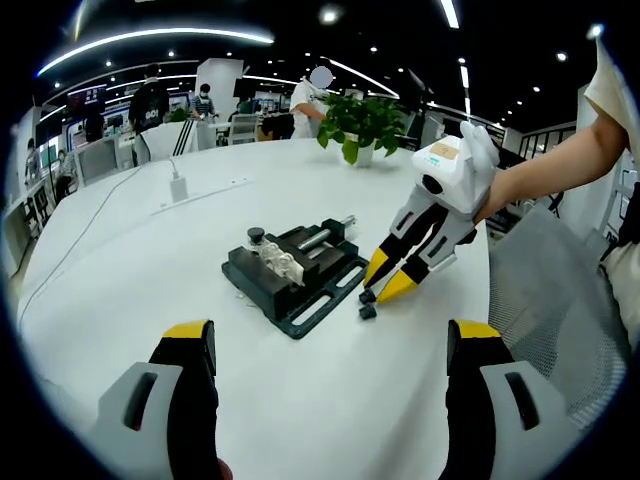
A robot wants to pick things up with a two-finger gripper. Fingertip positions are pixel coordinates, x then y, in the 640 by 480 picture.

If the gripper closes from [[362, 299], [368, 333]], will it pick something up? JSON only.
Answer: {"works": false, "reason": "blocked"}

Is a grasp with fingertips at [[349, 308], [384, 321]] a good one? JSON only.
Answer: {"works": true}

